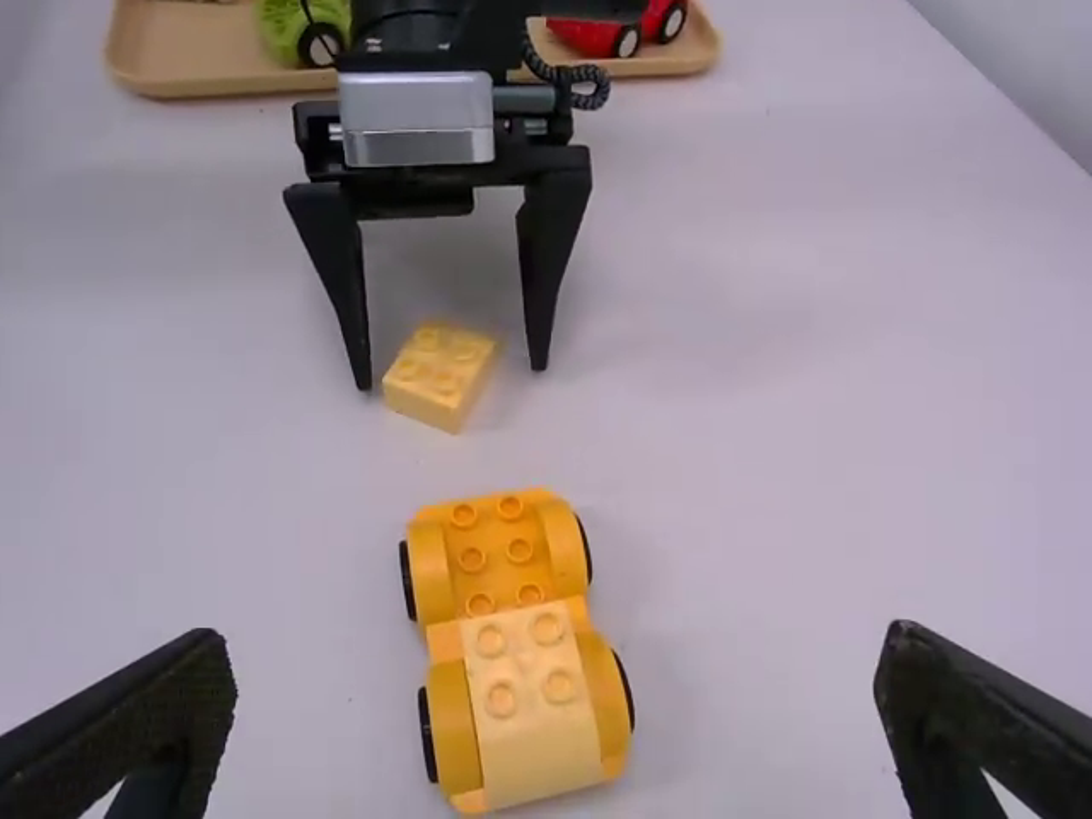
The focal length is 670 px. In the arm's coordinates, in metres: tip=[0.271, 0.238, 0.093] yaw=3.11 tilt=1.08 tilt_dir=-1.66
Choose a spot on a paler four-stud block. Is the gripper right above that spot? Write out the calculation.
Paler four-stud block: at (531, 743)
Spot straight below the gripper: (517, 771)
Error right in the image ≈ 0.004 m
Error up in the image ≈ 0.006 m
Image right, in the arm's axes = (cos(yaw), sin(yaw)) = (cos(3.11), sin(3.11)) = (-1.000, 0.032)
Image up, in the arm's axes = (-sin(yaw), cos(yaw)) = (-0.032, -1.000)
Move = error right · image right + error up · image up = 0.004 · (-1.000, 0.032) + 0.006 · (-0.032, -1.000) = (-0.004, -0.006) m
Goal = tip + move = (0.271, 0.238) + (-0.004, -0.006) = (0.267, 0.232) m
Distance to move = √((-0.004)² + (-0.006)²) = 0.007 m
Lined up (within 0.02 m)? 0.007 < 0.02, so yes
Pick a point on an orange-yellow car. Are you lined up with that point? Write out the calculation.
Orange-yellow car: at (500, 557)
Spot straight below the gripper: (517, 771)
Error right in the image ≈ -0.006 m
Error up in the image ≈ 0.065 m
Image right, in the arm's axes = (cos(yaw), sin(yaw)) = (cos(3.11), sin(3.11)) = (-1.000, 0.032)
Image up, in the arm's axes = (-sin(yaw), cos(yaw)) = (-0.032, -1.000)
Move = error right · image right + error up · image up = -0.006 · (-1.000, 0.032) + 0.065 · (-0.032, -1.000) = (0.004, -0.065) m
Goal = tip + move = (0.271, 0.238) + (0.004, -0.065) = (0.275, 0.173) m
Distance to move = √(0.004² + (-0.065)²) = 0.065 m
Lined up (within 0.02 m)? 0.065 ≥ 0.02, so no
